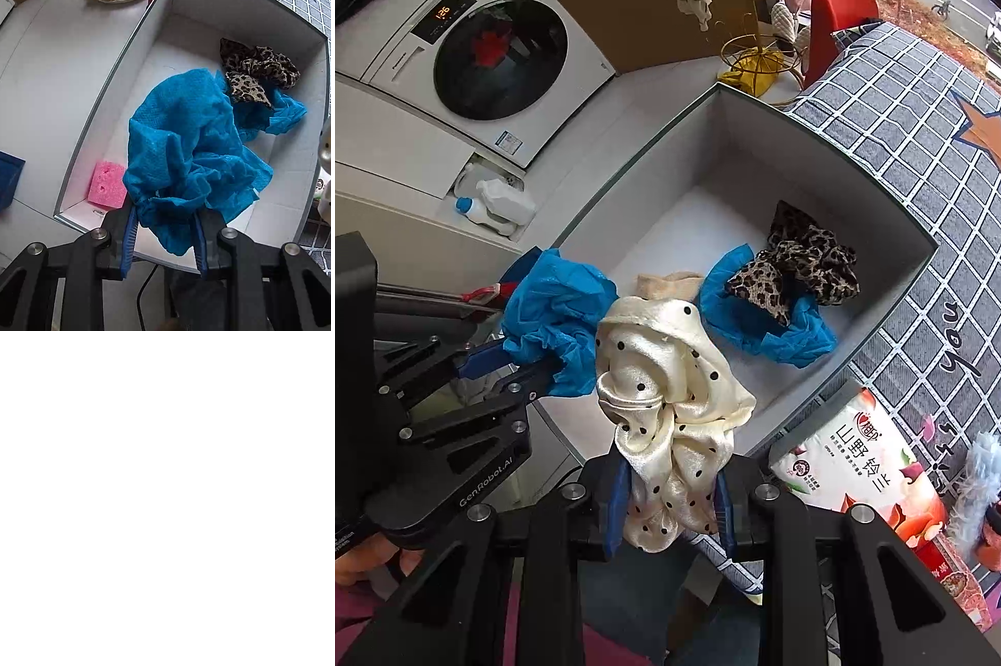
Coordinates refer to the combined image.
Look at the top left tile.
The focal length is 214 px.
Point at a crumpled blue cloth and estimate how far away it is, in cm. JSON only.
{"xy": [189, 152], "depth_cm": 9.0}
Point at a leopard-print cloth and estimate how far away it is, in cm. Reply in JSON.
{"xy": [257, 69], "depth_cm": 20.8}
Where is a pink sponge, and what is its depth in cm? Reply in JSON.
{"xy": [106, 185], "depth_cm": 20.9}
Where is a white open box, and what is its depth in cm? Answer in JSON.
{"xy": [112, 83], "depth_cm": 16.0}
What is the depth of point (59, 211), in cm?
13.8
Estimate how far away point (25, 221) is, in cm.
71.8
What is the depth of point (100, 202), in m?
0.205
